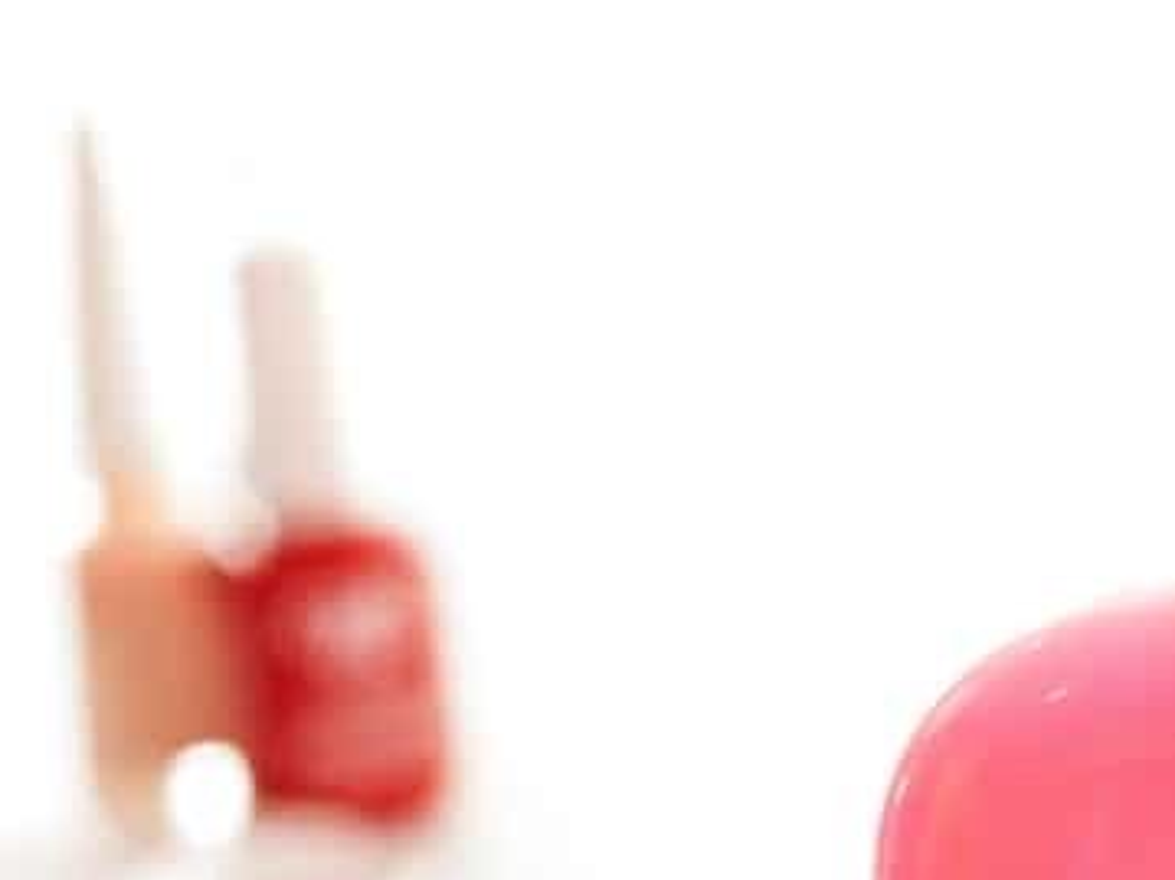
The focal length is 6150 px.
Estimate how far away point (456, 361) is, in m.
1.012
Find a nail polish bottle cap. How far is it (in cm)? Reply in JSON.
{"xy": [106, 345], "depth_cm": 86.5}
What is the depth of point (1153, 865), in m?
0.597
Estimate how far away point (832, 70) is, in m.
0.969
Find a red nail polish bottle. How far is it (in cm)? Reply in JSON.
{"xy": [328, 593], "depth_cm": 87.7}
